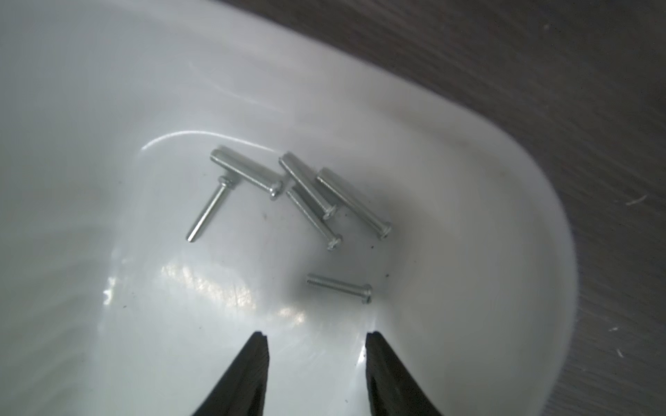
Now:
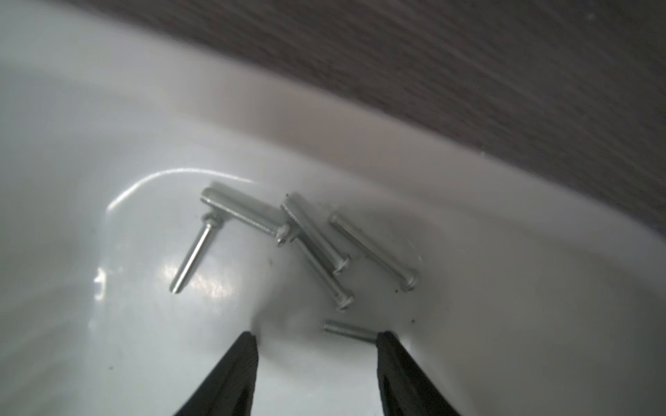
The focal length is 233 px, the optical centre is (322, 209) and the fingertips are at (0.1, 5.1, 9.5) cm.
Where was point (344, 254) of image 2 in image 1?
[332, 203]
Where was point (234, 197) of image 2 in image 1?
[238, 158]
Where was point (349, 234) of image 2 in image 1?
[334, 189]
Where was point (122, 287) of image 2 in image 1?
[143, 235]
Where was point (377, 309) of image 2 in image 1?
[357, 262]
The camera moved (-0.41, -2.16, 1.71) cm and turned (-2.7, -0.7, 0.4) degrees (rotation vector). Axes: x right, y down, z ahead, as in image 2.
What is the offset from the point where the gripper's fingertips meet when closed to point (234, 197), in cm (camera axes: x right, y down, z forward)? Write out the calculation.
Same point in image 1: (238, 158)
Lens distortion: small, but non-square pixels can throw off triangulation
Depth ≈ 8.7 cm
Right of the camera = (x - centre x) × depth / focal length = (234 - 322) × 8.7 / 233 = -3.3 cm
Down from the camera = (y - centre y) × depth / focal length = (197 - 209) × 8.7 / 233 = -0.4 cm
From the fingertips = (right, down, depth) - fingertips = (-3.3, -0.4, 8.7) - (0.1, 5.1, 9.5) = (-3.4, -5.5, -0.8) cm
Would the fingertips close on that exact spot? no
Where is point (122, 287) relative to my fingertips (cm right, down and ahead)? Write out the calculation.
Same point in image 1: (143, 235)
Lens distortion: small
With the camera's turn undone = (143, 235) rotated by (2.7, 0.7, -0.4) degrees = (148, 225)
Disparity in y = 225 - 287 = -62 px
Pixels from centre = 225 - 209 = 16 px
Depth = (focal length × move down - pixels from centre × move ahead) / disparity = (233 × (-2.16) - 16 × 1.71) / (-62) = (-503.28 - 27.36) / (-62) = -530.64 / (-62) = 8.6 cm
Right of the camera ≈ -7.3 cm
Down from the camera ≈ 2.7 cm
From the fingertips = (right, down, depth) - fingertips = (-7.3, 2.7, 8.6) - (0.1, 5.1, 9.5) = (-7.4, -2.4, -0.9) cm
Would the fingertips close on that exact spot? no
